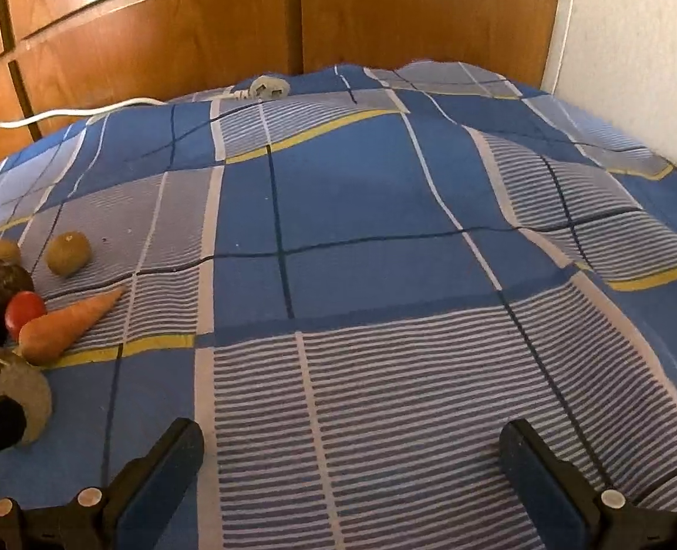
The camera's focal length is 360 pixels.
Input: Give the depth of the spot at <454, 24> relative to the camera. Report lengths in millimetres.
Output: 395mm
Input: Does the gap between the lens and the spot at <524, 360> exceed 170mm? (yes/no)
Output: no
Input: What is the direct line distance between the spot at <214, 116> and the spot at <138, 295>? Report lengths in millimetres.
Output: 172mm
Input: Depth estimate for the spot at <211, 530>, please. Report lengths in millimetres.
Output: 84mm
Input: Between the spot at <524, 360> and the spot at <269, 262>, how far is it? Report lengths in millimetres.
Output: 122mm
Input: Work out how far the spot at <138, 295> is from the camera's viewpoint. Report lengths in millimetres.
Output: 156mm
Input: Report the depth value at the spot at <269, 262>. Report lengths in millimetres.
Output: 170mm
Input: From this vantage point, how far off is the spot at <214, 116>? Report lengths in millimetres.
Output: 260mm
